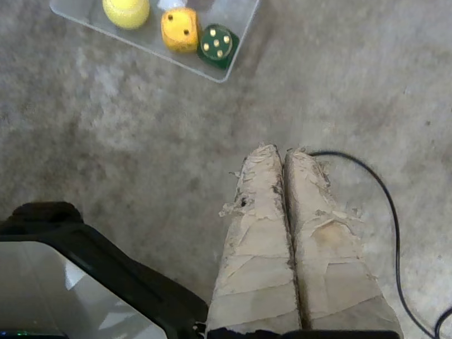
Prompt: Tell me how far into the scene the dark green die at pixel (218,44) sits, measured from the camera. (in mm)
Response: I'd say 507 millimeters.

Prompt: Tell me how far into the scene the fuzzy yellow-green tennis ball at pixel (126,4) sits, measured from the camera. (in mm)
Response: I'd say 502 millimeters.

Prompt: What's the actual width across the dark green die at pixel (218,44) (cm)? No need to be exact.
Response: Approximately 5 centimeters.

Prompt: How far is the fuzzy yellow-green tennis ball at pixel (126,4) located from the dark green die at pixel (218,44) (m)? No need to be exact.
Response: Just about 0.14 meters.

